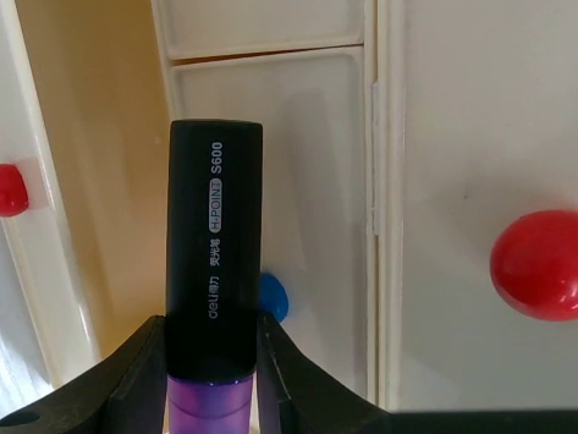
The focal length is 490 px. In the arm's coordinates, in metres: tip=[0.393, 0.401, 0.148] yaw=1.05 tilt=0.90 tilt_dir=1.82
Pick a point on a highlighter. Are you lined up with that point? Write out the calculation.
Highlighter: at (215, 179)
Spot straight below the gripper: (149, 294)
Gap right in the image ≈ -0.007 m (as if seen from straight overhead; perspective puts the point's pixel right of the landing spot)
Gap up in the image ≈ 0.046 m
Image right, in the arm's axes = (cos(yaw), sin(yaw)) = (cos(1.05), sin(1.05)) = (0.498, 0.867)
Image up, in the arm's axes = (-sin(yaw), cos(yaw)) = (-0.867, 0.498)
Move = gap right × image right + gap up × image up = -0.007 × (0.498, 0.867) + 0.046 × (-0.867, 0.498) = (-0.043, 0.017) m
New position = tip + move = (0.393, 0.401) + (-0.043, 0.017) = (0.350, 0.418) m
Length of the move = √((-0.043)² + 0.017²) = 0.046 m
Lined up (within 0.02 m)? 0.046 ≥ 0.02, so no
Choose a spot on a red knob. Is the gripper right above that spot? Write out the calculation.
Red knob: at (554, 261)
Spot straight below the gripper: (149, 294)
Gap right in the image ≈ 0.004 m
Gap up in the image ≈ 0.038 m
Image right, in the arm's axes = (cos(yaw), sin(yaw)) = (cos(1.05), sin(1.05)) = (0.498, 0.867)
Image up, in the arm's axes = (-sin(yaw), cos(yaw)) = (-0.867, 0.498)
Move = gap right × image right + gap up × image up = 0.004 × (0.498, 0.867) + 0.038 × (-0.867, 0.498) = (-0.031, 0.022) m
New position = tip + move = (0.393, 0.401) + (-0.031, 0.022) = (0.362, 0.423) m
Length of the move = √((-0.031)² + 0.022²) = 0.038 m
Lined up (within 0.02 m)? 0.038 ≥ 0.02, so no
